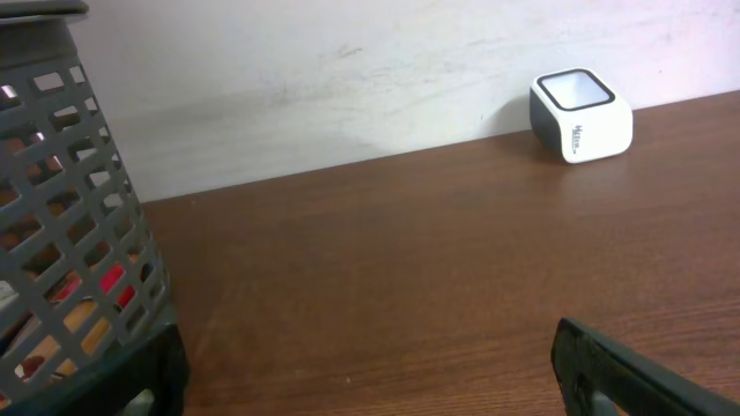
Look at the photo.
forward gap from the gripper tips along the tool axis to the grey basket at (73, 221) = 15.6 centimeters
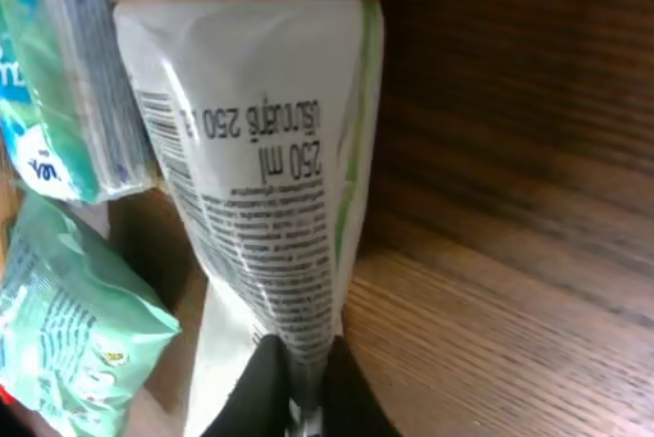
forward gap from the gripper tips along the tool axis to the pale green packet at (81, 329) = 4.2 centimeters
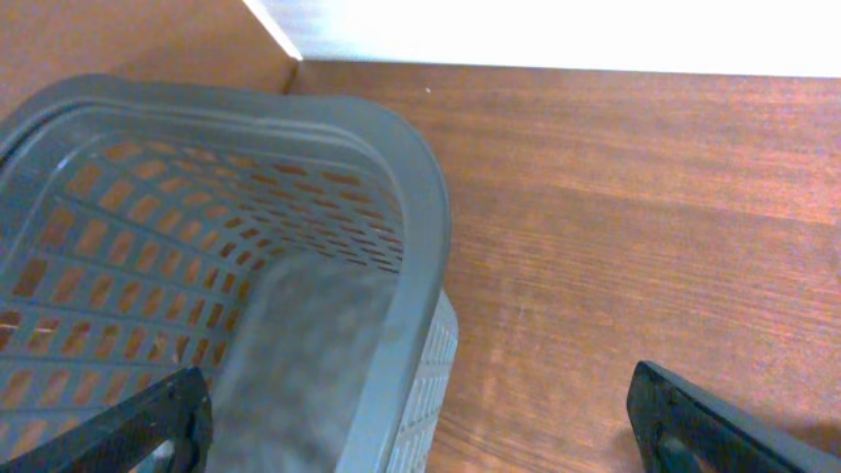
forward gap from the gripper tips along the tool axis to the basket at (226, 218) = 28.3 centimeters
